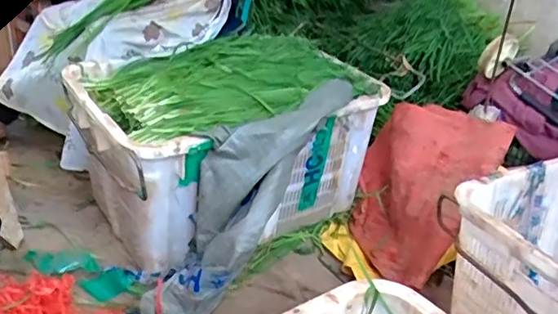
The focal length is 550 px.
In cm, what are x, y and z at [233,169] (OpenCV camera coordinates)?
(-9.1, 2.6, 110.6)

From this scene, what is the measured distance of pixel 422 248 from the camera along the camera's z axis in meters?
1.360

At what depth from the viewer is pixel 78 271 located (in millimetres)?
1229

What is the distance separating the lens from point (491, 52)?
1839mm

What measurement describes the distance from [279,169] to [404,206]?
526 millimetres

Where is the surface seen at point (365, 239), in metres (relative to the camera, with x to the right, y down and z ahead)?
(0.225, 0.216, 1.430)

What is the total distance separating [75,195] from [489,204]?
114.1 cm

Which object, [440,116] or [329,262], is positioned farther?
[440,116]

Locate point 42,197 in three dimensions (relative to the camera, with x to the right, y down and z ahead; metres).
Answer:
(-0.651, 0.111, 1.510)

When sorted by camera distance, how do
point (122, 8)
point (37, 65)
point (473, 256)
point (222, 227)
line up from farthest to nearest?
1. point (37, 65)
2. point (122, 8)
3. point (222, 227)
4. point (473, 256)

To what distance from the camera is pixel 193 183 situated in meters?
1.134

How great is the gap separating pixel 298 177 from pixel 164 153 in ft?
1.336

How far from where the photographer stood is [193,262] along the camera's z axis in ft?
3.728

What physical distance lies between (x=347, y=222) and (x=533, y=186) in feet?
1.707

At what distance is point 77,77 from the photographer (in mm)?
1368

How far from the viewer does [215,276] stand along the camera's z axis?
1.047 m

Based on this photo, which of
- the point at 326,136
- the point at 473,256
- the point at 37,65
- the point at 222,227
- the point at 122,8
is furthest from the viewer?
the point at 37,65

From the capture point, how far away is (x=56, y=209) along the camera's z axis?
147.1 centimetres

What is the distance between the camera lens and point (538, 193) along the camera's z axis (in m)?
1.181

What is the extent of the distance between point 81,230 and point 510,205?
3.384 ft

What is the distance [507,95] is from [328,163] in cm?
74.3

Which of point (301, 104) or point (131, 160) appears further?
point (301, 104)

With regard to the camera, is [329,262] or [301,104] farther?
[329,262]
